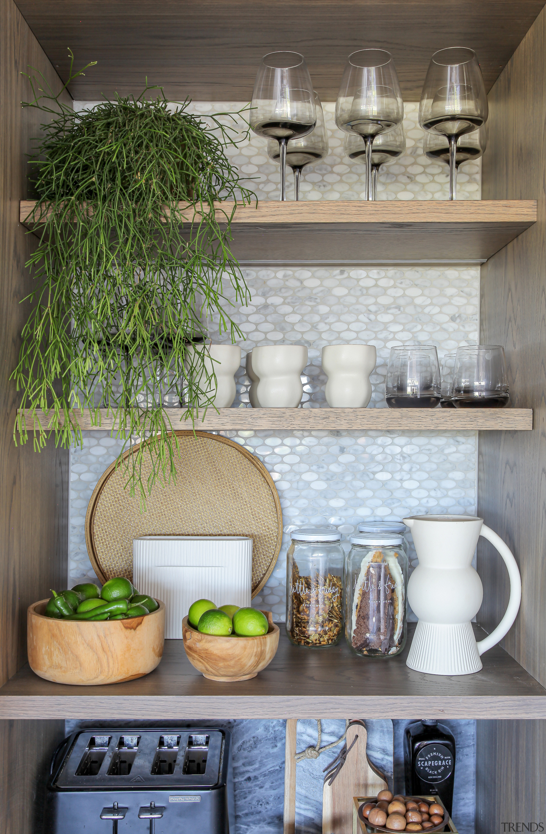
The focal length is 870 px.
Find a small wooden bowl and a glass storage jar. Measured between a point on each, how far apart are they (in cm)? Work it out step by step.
Small wooden bowl: at (93, 646), depth ~ 124.5 cm
Glass storage jar: at (314, 586), depth ~ 140.5 cm
Difference across the image ~ 32.8 cm
Depth difference = 140.5 - 124.5 = 16.0 cm
Distance = sqrt(difference across the image**2 + depth difference**2) = sqrt(32.8**2 + 16.0**2) = 36.5 cm
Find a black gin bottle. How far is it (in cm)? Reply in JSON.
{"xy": [429, 761], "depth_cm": 141.6}
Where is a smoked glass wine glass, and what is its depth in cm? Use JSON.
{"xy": [453, 100], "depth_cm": 130.9}
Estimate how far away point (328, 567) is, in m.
1.430
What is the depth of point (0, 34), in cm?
124.6
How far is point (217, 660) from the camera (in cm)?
125.4
